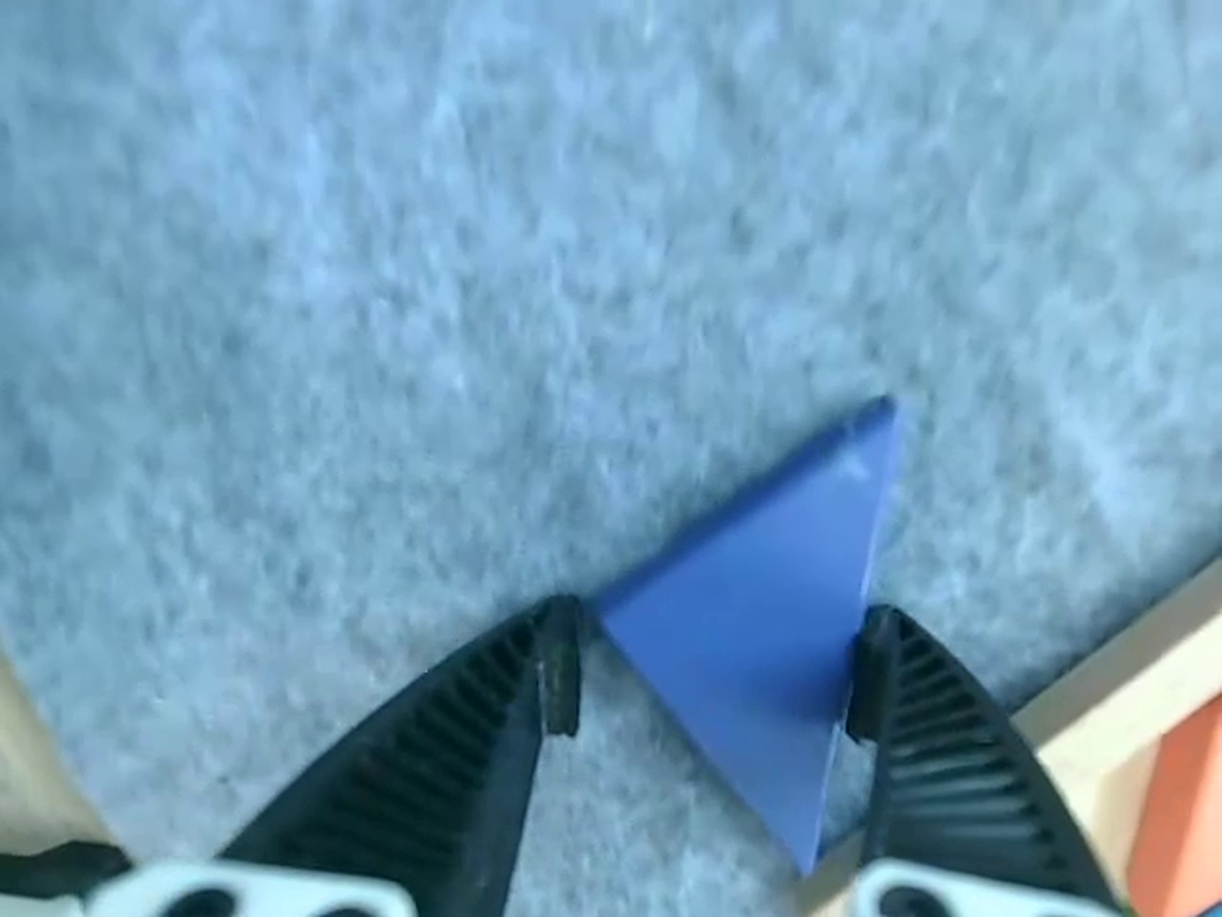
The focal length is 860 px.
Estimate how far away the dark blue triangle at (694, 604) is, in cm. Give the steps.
True size ≈ 3.2 cm
Endpoints: (608, 587), (853, 638)
Apparent size = √((853 − 608)² + (638 − 587)²) = 250 px
Depth = focal length × true size / apparent size = 860 × 3.2 / 250 = 11.0 cm
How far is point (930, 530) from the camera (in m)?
0.11
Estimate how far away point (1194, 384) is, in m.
0.11
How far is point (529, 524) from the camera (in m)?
0.11
